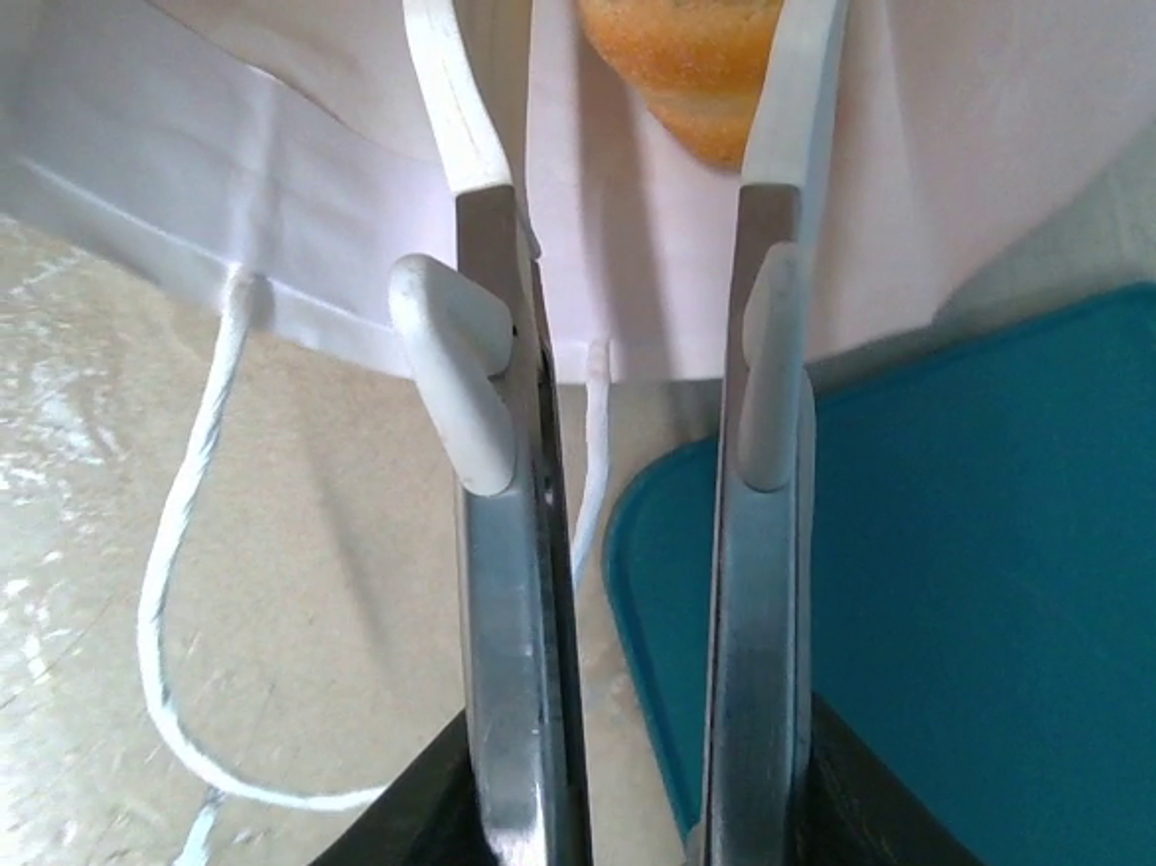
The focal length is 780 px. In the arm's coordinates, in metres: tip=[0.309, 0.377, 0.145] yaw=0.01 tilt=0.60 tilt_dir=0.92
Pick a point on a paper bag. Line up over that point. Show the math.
Paper bag: at (190, 139)
Going straight down, the gripper lands at: (643, 732)
Offset right in the image ≈ -0.067 m
Offset up in the image ≈ 0.114 m
Image right, in the arm's axes = (cos(yaw), sin(yaw)) = (cos(0.01), sin(0.01)) = (1.000, 0.010)
Image up, in the arm's axes = (-sin(yaw), cos(yaw)) = (-0.010, 1.000)
Move = offset right · image right + offset up · image up = -0.067 · (1.000, 0.010) + 0.114 · (-0.010, 1.000) = (-0.068, 0.113) m
Goal = tip + move = (0.309, 0.377) + (-0.068, 0.113) = (0.241, 0.490) m
Distance to move = √((-0.068)² + 0.113²) = 0.132 m
Lined up before the move (within 0.02 m)? 0.132 ≥ 0.02, so no
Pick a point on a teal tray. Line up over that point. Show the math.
Teal tray: at (1036, 640)
Going straight down, the gripper lands at: (643, 732)
Offset right in the image ≈ 0.214 m
Offset up in the image ≈ -0.037 m (as if seen from straight overhead; perspective puts the point's pixel above the landing spot)
Image right, in the arm's axes = (cos(yaw), sin(yaw)) = (cos(0.01), sin(0.01)) = (1.000, 0.010)
Image up, in the arm's axes = (-sin(yaw), cos(yaw)) = (-0.010, 1.000)
Move = offset right · image right + offset up · image up = 0.214 · (1.000, 0.010) + (-0.037) · (-0.010, 1.000) = (0.214, -0.035) m
Goal = tip + move = (0.309, 0.377) + (0.214, -0.035) = (0.523, 0.342) m
Distance to move = √(0.214² + (-0.035)²) = 0.217 m
Lined up before the move (within 0.02 m)? 0.217 ≥ 0.02, so no
